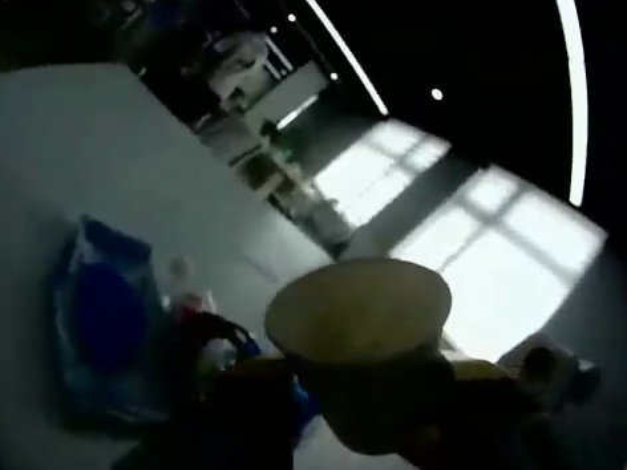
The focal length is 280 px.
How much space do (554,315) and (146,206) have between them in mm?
2615

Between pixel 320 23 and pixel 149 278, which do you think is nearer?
pixel 149 278

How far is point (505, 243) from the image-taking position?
2242 millimetres

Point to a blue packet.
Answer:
(105, 316)

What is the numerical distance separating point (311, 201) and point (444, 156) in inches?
72.73

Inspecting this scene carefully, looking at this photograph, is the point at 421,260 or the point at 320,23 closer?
the point at 421,260

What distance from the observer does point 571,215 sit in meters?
1.885

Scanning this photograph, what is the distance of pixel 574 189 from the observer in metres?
1.574

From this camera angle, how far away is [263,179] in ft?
13.185

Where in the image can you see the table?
(45, 150)

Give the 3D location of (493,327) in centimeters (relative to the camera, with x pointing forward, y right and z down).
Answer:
(192.5, 148.2, 79.2)

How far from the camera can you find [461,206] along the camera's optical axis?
277.5 centimetres

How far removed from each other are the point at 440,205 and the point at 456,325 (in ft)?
4.690

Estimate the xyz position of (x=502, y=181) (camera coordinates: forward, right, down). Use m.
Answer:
(2.601, 2.091, -0.620)

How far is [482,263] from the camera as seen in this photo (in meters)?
2.292

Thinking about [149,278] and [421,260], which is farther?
[421,260]

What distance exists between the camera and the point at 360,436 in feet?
0.299

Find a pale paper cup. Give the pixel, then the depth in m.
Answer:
(360, 323), 0.083 m

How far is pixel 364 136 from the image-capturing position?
4653 millimetres

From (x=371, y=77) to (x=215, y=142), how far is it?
149.92 inches

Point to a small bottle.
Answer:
(185, 286)
